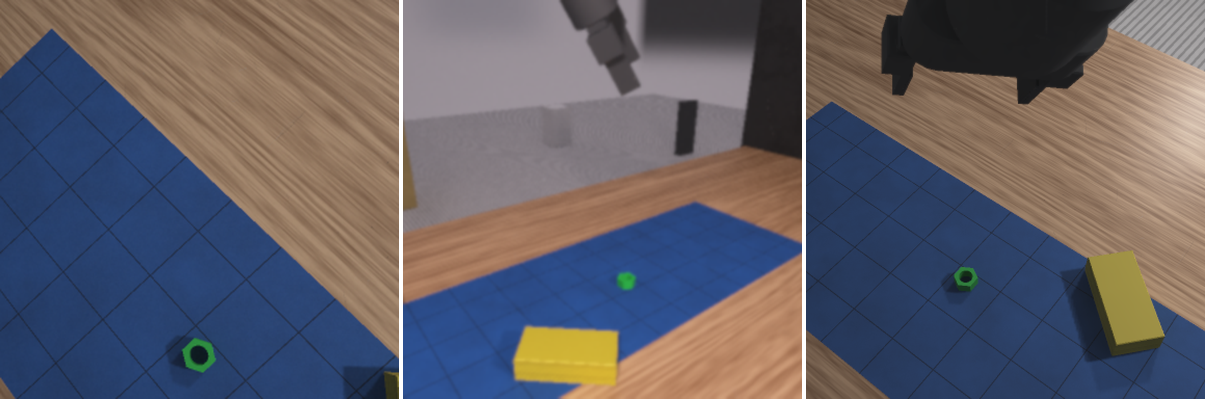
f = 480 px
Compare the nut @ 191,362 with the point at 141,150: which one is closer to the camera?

The nut @ 191,362.

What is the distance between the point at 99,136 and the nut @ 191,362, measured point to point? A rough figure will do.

About 182 millimetres.

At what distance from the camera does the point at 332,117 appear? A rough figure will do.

About 362 millimetres.

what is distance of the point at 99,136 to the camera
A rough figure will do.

About 369 millimetres.

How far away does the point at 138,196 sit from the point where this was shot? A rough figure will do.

About 355 millimetres.

